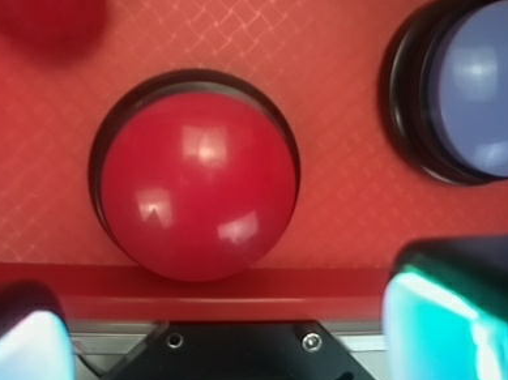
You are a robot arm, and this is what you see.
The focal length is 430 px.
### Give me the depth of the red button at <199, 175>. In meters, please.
0.147 meters.

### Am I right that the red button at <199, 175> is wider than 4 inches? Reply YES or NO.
NO.

